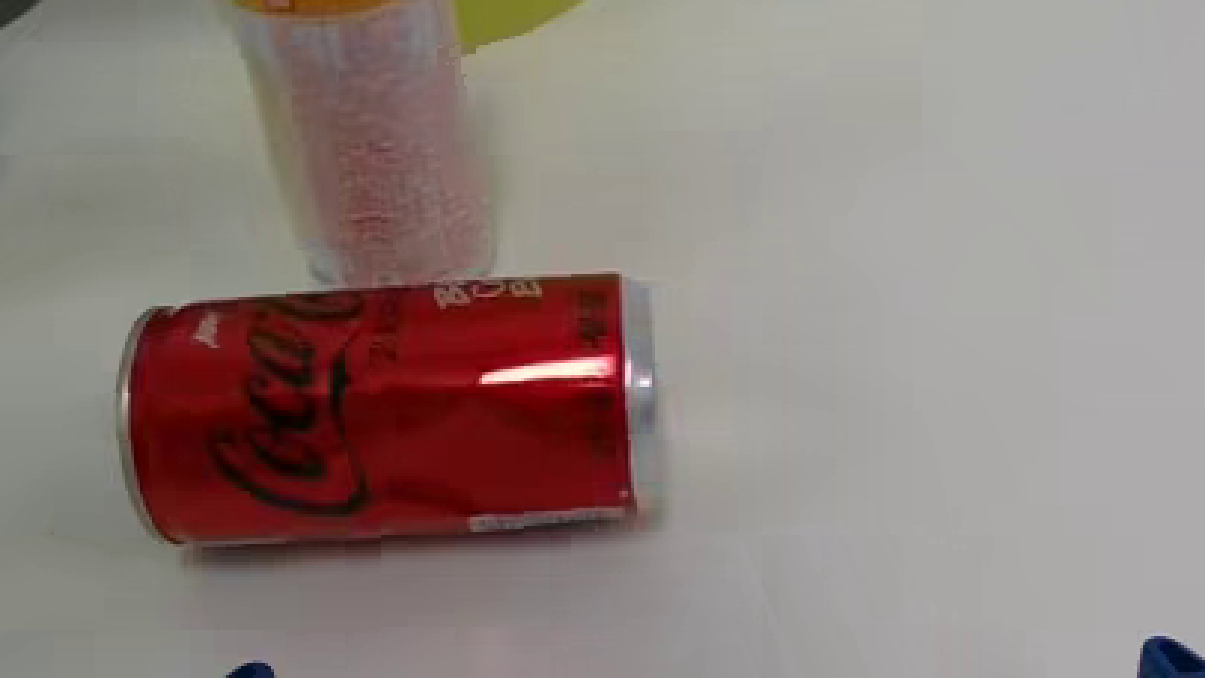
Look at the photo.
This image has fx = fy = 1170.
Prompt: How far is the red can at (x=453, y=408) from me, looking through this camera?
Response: Roughly 22.8cm.

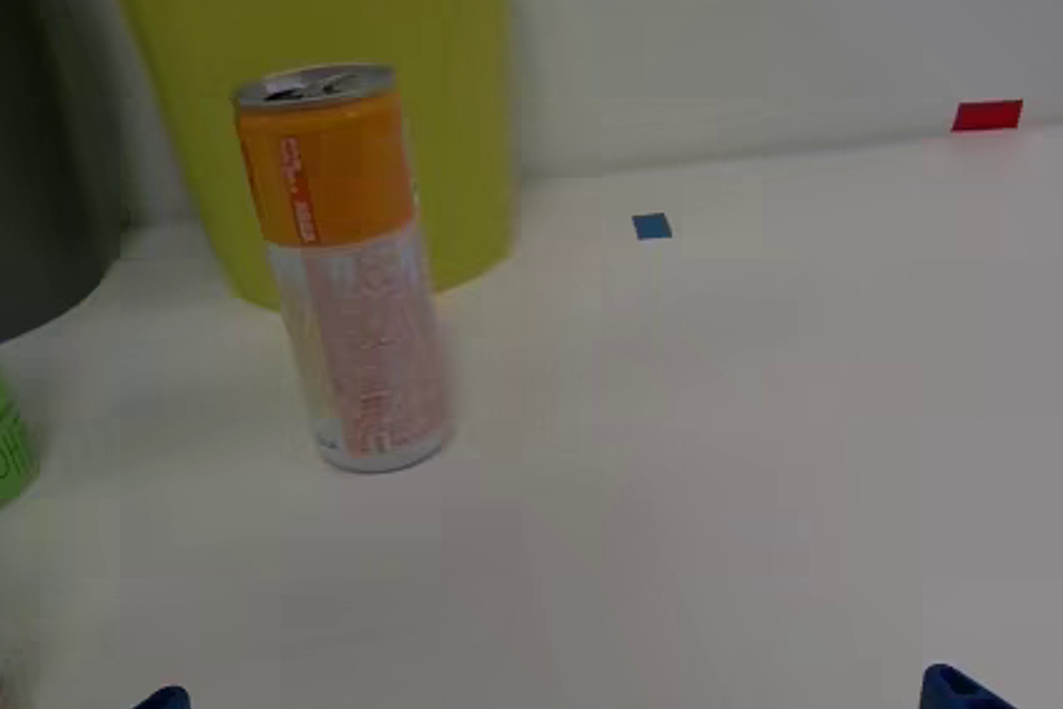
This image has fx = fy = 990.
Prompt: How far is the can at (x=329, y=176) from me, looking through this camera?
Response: Roughly 29.5cm.

